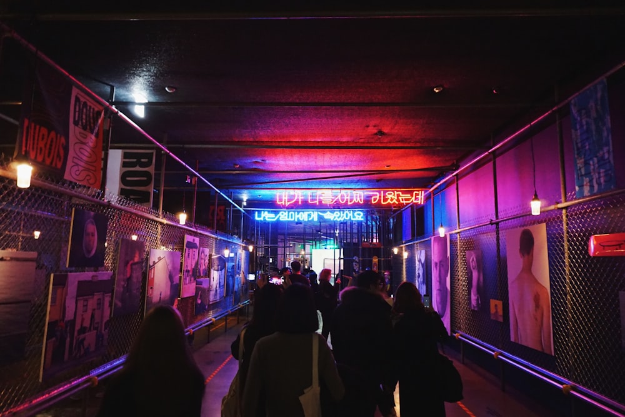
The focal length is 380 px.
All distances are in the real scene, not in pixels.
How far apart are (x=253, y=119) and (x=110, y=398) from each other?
20.2 ft

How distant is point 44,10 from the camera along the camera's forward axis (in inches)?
163

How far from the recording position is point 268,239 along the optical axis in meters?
22.8

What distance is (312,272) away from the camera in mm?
12750

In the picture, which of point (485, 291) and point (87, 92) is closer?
point (87, 92)

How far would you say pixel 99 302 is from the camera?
4.38 metres

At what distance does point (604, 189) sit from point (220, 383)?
21.0 feet

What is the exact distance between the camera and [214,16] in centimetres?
390

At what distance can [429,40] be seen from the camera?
4.57m

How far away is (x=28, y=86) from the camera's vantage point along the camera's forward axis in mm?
3549

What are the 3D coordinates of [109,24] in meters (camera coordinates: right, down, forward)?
(-2.35, -2.13, 4.36)

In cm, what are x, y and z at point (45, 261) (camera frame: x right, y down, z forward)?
(-266, 53, 377)

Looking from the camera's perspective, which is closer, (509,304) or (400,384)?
(400,384)

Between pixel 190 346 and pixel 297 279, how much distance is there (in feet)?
12.7

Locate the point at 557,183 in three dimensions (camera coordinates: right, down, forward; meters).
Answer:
(3.70, -0.38, 5.69)

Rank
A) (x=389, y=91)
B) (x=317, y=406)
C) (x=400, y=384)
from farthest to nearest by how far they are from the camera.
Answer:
(x=389, y=91) → (x=400, y=384) → (x=317, y=406)

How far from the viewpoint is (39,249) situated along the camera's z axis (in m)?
3.77

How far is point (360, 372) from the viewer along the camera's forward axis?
3242 mm

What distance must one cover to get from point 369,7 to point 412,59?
4.10 feet

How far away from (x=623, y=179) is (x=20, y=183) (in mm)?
6120

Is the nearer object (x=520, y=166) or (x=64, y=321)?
(x=64, y=321)

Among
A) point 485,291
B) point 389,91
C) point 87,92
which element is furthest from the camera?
point 485,291

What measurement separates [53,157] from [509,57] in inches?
218
